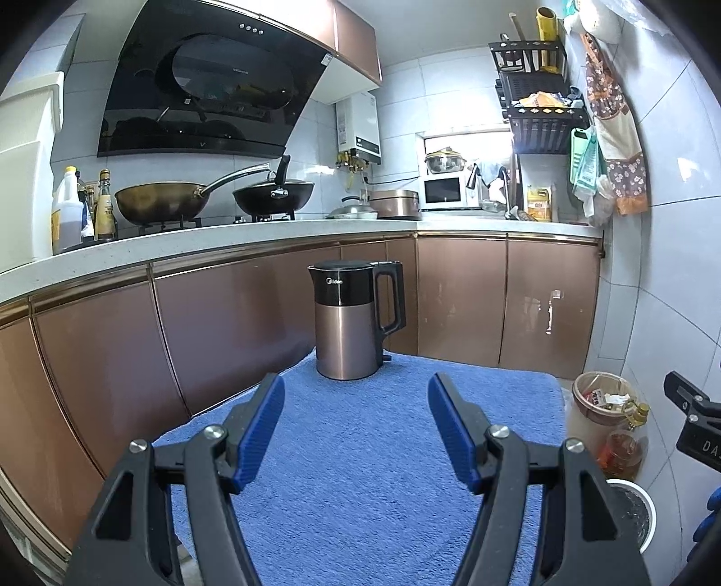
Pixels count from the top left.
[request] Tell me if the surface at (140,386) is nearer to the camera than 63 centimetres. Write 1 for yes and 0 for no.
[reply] 1
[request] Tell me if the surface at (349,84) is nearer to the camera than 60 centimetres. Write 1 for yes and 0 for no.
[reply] 0
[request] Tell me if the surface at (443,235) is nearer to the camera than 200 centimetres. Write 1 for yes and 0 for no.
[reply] 1
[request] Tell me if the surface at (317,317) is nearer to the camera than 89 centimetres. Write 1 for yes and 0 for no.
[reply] 1
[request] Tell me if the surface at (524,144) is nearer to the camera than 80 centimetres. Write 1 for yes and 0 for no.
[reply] 0
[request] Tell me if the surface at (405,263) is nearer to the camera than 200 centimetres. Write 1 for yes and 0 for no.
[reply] 1
